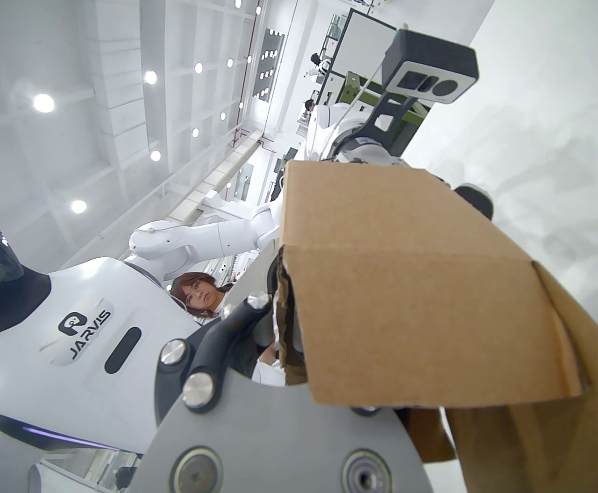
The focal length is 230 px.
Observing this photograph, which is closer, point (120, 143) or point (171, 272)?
point (171, 272)

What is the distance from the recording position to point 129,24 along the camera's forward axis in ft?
11.185

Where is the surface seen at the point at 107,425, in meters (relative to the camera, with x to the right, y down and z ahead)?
(-0.259, 0.266, 0.276)

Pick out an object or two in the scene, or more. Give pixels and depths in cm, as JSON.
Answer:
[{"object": "cardboard wall", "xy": [411, 298], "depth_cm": 5.9}]

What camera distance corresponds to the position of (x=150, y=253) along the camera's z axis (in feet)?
1.540

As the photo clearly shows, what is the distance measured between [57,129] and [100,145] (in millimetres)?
717

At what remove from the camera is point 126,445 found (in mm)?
297

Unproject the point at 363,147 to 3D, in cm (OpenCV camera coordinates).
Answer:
(7.3, -9.2, 23.2)

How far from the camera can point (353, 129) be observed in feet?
0.843

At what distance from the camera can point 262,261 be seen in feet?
0.340

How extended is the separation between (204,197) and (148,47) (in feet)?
10.142

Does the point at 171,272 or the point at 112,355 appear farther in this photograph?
the point at 171,272

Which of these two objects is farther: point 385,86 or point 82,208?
point 82,208

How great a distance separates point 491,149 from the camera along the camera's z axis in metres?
0.275

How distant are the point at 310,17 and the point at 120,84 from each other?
14.607 feet

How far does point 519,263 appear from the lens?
0.066 metres

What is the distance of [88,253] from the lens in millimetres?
3836

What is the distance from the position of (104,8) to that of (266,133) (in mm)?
3986
